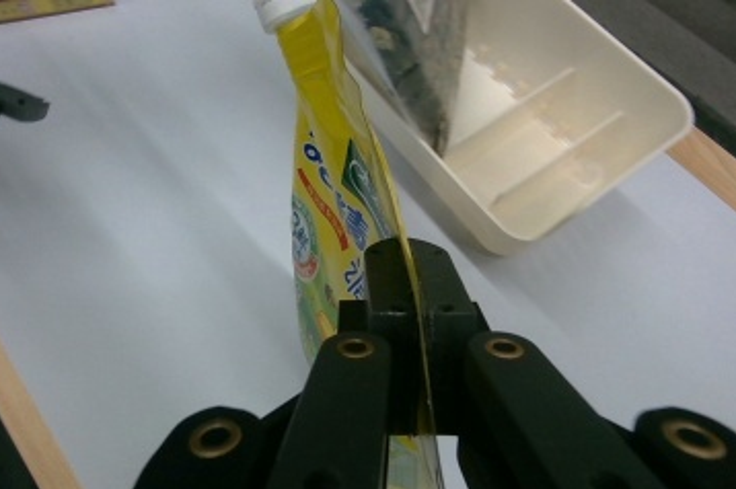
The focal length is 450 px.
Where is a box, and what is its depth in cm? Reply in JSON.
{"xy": [570, 114], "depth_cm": 35.8}
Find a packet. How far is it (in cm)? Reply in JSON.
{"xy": [344, 198], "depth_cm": 13.5}
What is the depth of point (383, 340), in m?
0.073
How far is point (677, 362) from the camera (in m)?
0.315
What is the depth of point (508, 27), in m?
0.365
